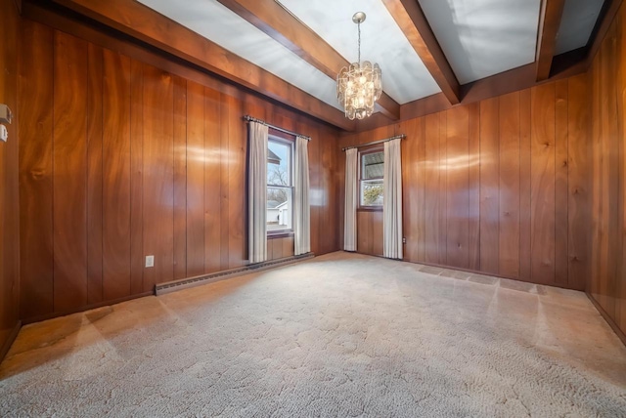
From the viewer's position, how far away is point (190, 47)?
7.48 feet

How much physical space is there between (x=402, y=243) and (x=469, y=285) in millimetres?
1253

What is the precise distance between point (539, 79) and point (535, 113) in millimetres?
373

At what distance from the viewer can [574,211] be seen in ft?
8.56

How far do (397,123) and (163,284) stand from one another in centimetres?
406

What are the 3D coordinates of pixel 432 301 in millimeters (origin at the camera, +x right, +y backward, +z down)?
(1156, -2287, 892)

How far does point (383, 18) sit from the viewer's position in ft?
7.02

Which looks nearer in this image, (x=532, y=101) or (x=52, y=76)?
(x=52, y=76)

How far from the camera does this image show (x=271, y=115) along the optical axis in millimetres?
3598

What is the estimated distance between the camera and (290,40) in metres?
2.14

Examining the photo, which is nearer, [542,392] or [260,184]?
[542,392]

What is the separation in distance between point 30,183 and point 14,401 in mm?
1581

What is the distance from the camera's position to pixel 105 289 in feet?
7.21

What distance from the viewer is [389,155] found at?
404 centimetres

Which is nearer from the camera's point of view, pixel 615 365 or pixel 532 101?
pixel 615 365

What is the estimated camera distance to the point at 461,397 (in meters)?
1.13

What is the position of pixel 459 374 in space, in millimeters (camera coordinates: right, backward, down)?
(793, -1285, 899)

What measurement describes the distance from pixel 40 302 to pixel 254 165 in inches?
93.8

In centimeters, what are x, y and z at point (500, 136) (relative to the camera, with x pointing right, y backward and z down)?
(242, -306, -94)

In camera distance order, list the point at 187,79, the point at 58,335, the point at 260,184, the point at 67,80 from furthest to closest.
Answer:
the point at 260,184 → the point at 187,79 → the point at 67,80 → the point at 58,335

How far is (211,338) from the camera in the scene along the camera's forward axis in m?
1.64

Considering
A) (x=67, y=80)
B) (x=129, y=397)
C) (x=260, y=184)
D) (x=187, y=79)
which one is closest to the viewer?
(x=129, y=397)

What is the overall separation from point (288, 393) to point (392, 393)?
0.51 meters
